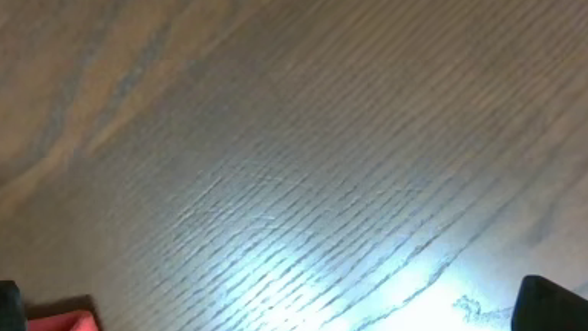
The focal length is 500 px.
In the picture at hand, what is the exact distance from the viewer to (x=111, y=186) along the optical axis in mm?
252

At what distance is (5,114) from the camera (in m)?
0.240

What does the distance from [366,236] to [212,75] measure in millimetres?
114

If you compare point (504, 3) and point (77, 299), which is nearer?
point (504, 3)

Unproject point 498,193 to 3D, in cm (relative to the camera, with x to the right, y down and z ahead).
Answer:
(10.3, 1.4, 25.8)

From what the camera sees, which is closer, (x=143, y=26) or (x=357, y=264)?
(x=143, y=26)

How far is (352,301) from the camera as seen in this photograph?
272mm

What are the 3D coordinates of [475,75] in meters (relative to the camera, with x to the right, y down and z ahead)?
(0.087, -0.043, 0.242)

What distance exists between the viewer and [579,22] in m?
0.236

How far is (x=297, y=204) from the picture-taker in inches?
10.10

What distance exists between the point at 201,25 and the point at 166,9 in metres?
0.018

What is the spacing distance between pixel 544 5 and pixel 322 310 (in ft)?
0.614

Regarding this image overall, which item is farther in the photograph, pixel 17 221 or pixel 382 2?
pixel 17 221

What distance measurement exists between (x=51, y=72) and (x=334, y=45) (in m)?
0.139

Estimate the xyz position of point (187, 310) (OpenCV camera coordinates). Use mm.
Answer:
(-58, 78, 271)

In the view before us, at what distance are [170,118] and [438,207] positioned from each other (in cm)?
14.3

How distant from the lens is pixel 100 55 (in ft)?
0.768

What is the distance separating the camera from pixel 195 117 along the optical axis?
24.3 centimetres

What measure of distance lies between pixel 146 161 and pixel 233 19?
0.084 m

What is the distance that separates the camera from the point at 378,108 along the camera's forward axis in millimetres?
244

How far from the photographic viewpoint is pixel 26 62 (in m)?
0.234
